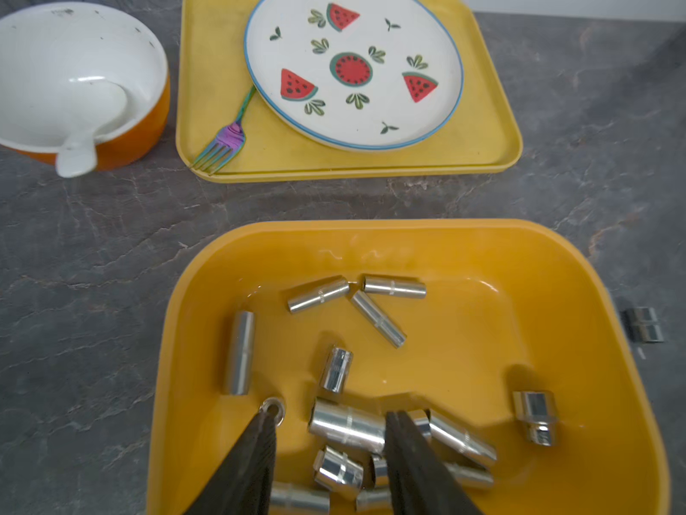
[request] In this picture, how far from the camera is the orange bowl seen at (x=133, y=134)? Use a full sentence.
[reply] The orange bowl seen at (x=133, y=134) lies at roughly 0.175 m from the camera.
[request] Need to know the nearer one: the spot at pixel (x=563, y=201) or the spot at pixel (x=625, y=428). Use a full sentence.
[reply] Looking at the spot at pixel (x=563, y=201) and the spot at pixel (x=625, y=428), the camera sits closer to the spot at pixel (x=625, y=428).
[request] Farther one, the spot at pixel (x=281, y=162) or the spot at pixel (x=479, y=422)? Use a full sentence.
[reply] Depth comparison of the spot at pixel (x=281, y=162) and the spot at pixel (x=479, y=422): the farther is the spot at pixel (x=281, y=162).
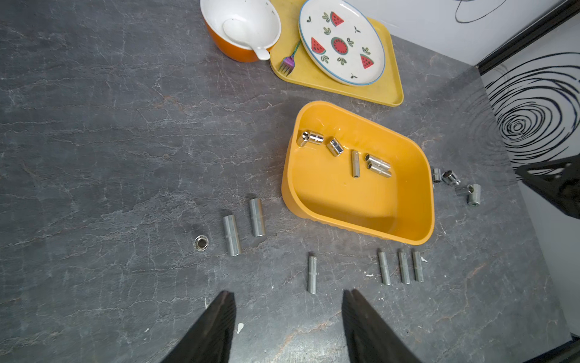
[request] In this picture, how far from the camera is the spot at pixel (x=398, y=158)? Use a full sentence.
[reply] The spot at pixel (x=398, y=158) lies at roughly 0.368 m from the camera.
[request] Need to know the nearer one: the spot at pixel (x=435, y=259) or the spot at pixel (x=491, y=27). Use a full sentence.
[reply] Looking at the spot at pixel (x=435, y=259) and the spot at pixel (x=491, y=27), the camera sits closer to the spot at pixel (x=435, y=259).
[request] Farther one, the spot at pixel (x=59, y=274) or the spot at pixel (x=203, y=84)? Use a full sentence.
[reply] Depth comparison of the spot at pixel (x=59, y=274) and the spot at pixel (x=203, y=84): the farther is the spot at pixel (x=203, y=84).
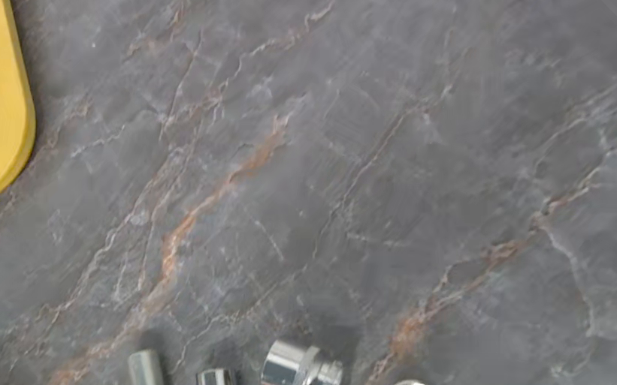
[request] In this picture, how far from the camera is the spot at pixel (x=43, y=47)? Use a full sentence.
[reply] The spot at pixel (x=43, y=47) lies at roughly 0.293 m from the camera.
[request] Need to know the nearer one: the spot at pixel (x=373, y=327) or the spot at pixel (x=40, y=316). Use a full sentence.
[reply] Looking at the spot at pixel (x=373, y=327) and the spot at pixel (x=40, y=316), the camera sits closer to the spot at pixel (x=373, y=327).
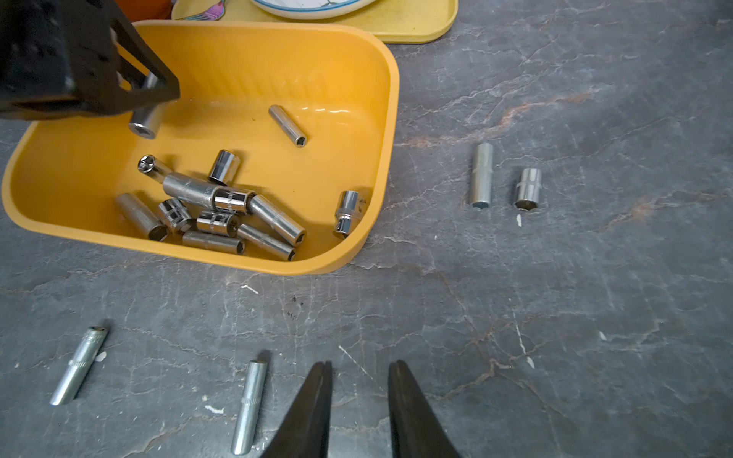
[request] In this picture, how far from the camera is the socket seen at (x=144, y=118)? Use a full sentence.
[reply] The socket seen at (x=144, y=118) lies at roughly 0.174 m from the camera.
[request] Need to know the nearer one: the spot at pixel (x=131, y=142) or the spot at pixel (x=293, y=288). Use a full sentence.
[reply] Looking at the spot at pixel (x=131, y=142) and the spot at pixel (x=293, y=288), the camera sits closer to the spot at pixel (x=293, y=288).
